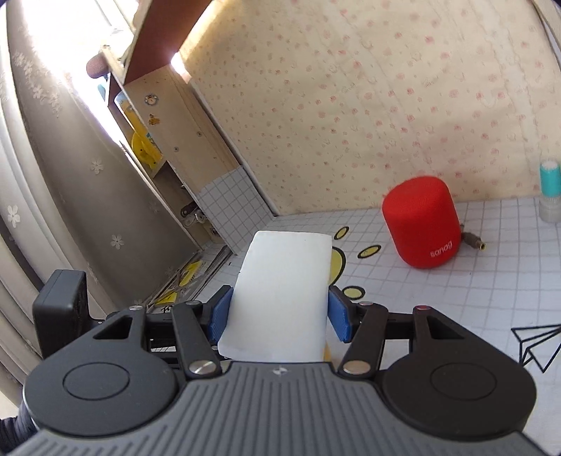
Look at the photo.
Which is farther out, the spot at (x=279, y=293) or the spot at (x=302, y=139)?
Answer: The spot at (x=302, y=139)
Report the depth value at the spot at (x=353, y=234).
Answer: 39.1 cm
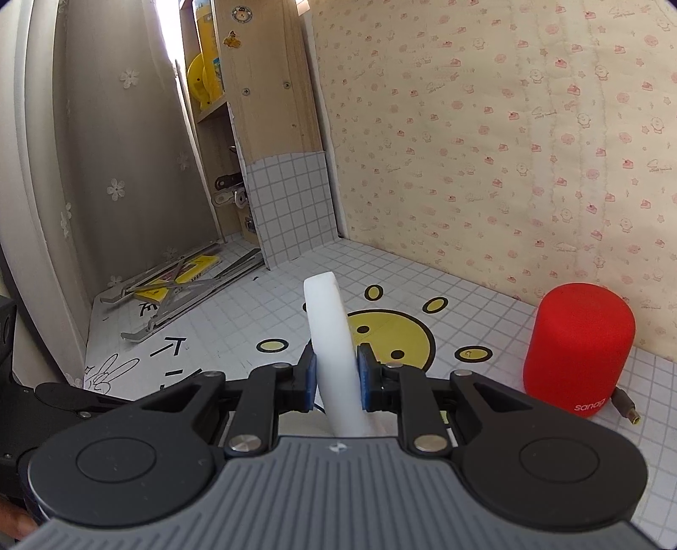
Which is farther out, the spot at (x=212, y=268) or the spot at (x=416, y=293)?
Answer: The spot at (x=212, y=268)
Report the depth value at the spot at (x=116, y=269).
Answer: 50.4 cm
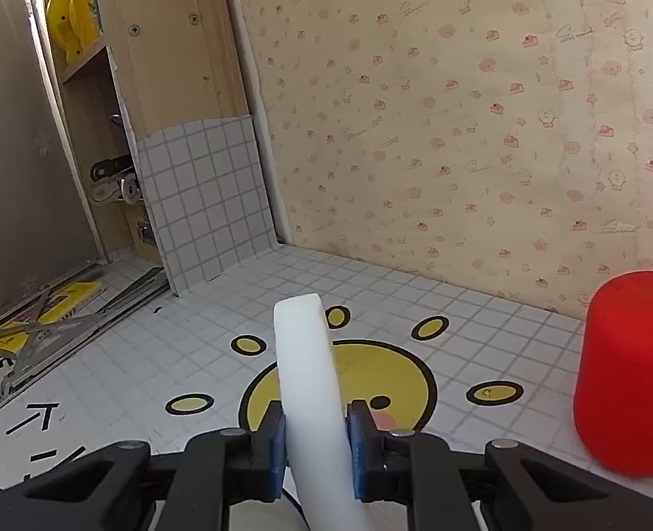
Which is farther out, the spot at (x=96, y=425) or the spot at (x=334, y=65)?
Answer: The spot at (x=334, y=65)
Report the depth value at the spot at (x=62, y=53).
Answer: 47.9 cm
